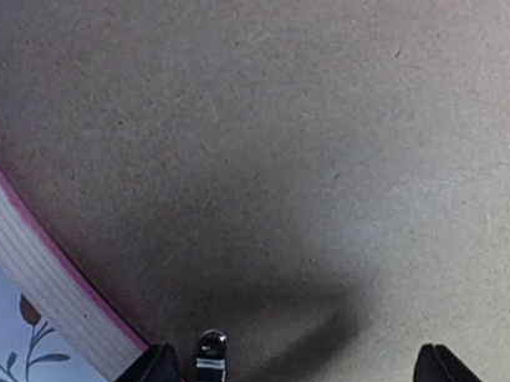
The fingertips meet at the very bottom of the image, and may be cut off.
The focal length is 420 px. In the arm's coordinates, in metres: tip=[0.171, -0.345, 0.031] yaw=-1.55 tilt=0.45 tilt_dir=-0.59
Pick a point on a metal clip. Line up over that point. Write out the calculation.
Metal clip: pixel (209, 357)
Going straight down, the gripper lands at: (282, 339)
Error right in the picture ≈ -0.021 m
Error up in the picture ≈ -0.003 m
Picture right, in the arm's axes = (cos(yaw), sin(yaw)) = (cos(-1.55), sin(-1.55)) = (0.021, -1.000)
Picture up, in the arm's axes = (-sin(yaw), cos(yaw)) = (1.000, 0.021)
Move = error right × picture right + error up × picture up = -0.021 × (0.021, -1.000) + (-0.003) × (1.000, 0.021) = (-0.003, 0.021) m
New position = tip + move = (0.171, -0.345) + (-0.003, 0.021) = (0.168, -0.324) m
Distance to move = √((-0.003)² + 0.021²) = 0.021 m
Lined up before the move (within 0.02 m)? 0.021 ≥ 0.02, so no
